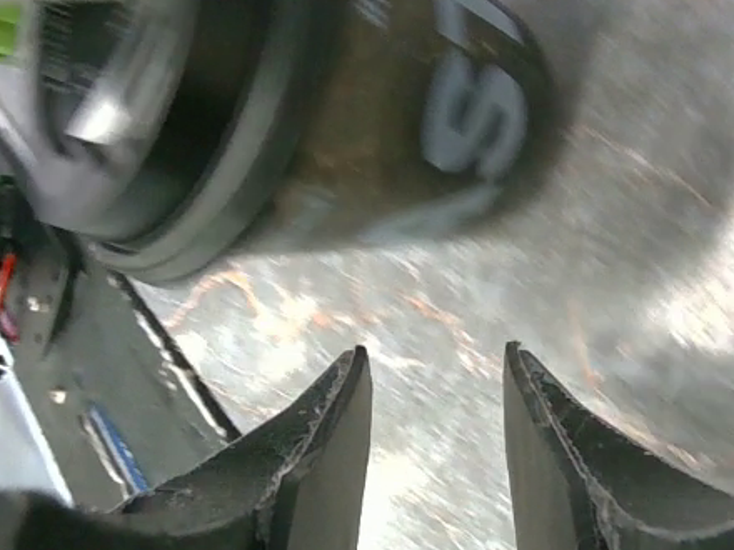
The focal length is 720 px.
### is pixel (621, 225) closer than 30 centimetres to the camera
Yep.

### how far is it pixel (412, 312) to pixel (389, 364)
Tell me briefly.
Best guess: 2 centimetres.

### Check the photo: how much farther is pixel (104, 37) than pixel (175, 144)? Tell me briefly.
Roughly 3 centimetres farther from the camera.

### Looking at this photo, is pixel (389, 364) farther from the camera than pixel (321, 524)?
Yep.

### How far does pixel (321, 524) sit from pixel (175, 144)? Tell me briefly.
My estimate is 6 centimetres.

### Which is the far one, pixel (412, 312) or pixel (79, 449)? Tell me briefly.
Pixel (79, 449), it's more distant.

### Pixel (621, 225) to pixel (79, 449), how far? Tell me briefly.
Straight line: 32 centimetres.

